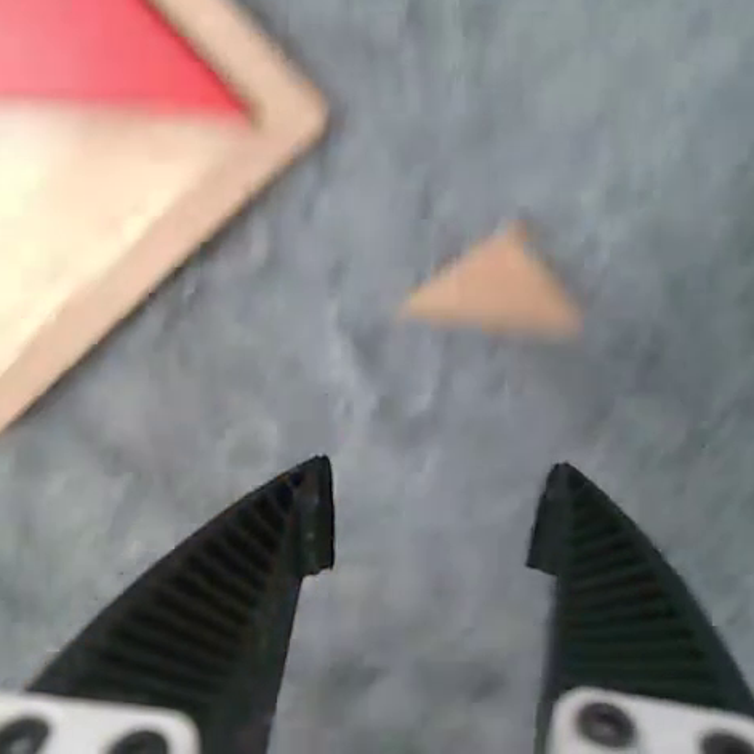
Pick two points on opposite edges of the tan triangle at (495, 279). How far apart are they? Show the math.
Physical size ≈ 2.7 cm
Opposite edges: (489, 329), (503, 223)
Apparent size = sqrt((503 - 489)^2 + (329 - 223)^2) = 107 px
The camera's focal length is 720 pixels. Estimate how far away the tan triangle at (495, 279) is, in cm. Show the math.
Depth = focal length * physical size / apparent size = 720 * 2.7 / 107 = 18.2 cm
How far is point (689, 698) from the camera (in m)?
0.079
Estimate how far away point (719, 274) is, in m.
0.188
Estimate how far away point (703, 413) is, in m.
0.202
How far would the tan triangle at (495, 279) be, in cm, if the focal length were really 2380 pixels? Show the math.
Depth = focal length * physical size / apparent size = 2380 * 2.7 / 107 = 60.1 cm
